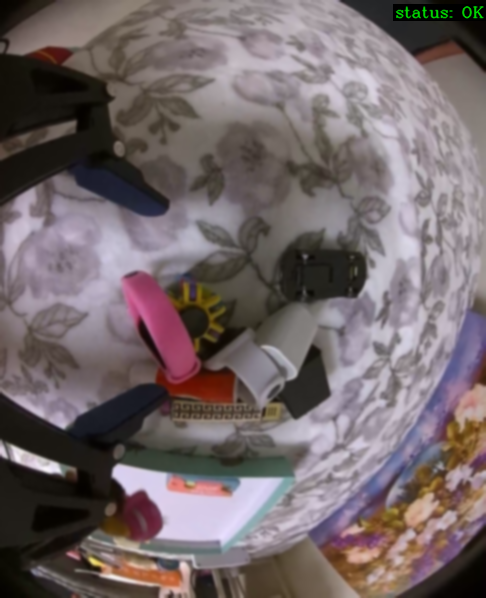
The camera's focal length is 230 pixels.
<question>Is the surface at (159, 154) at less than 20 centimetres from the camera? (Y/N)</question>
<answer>Y</answer>
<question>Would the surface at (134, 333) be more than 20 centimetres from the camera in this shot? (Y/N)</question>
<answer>N</answer>
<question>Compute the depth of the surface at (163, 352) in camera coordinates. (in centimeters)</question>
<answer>10 centimetres</answer>
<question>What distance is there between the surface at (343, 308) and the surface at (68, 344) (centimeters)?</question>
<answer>22 centimetres</answer>
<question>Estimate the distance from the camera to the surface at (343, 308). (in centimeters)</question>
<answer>18 centimetres</answer>
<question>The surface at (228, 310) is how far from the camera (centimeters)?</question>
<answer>16 centimetres</answer>
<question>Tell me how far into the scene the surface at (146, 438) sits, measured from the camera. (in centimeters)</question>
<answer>17 centimetres</answer>
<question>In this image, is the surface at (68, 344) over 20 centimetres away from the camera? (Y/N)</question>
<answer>N</answer>
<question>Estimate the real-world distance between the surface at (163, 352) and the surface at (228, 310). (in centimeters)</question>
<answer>6 centimetres</answer>
